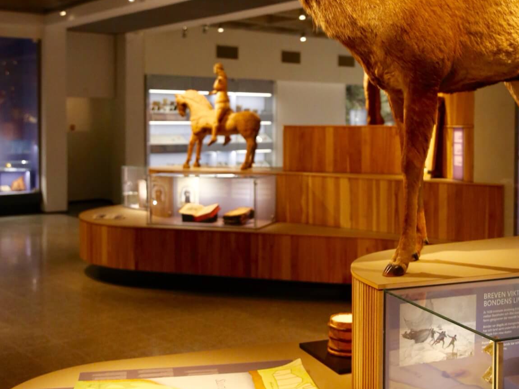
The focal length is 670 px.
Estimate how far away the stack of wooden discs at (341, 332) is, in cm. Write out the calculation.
Endpoints: (340, 313), (339, 357)
Physical span ≈ 18.1 cm
Span in pixels = √((340 - 339)² + (357 - 313)²) = 44 px
Distance = focal length × physical span / span in pixels = 670 × 18.1 / 44 = 275.6 cm
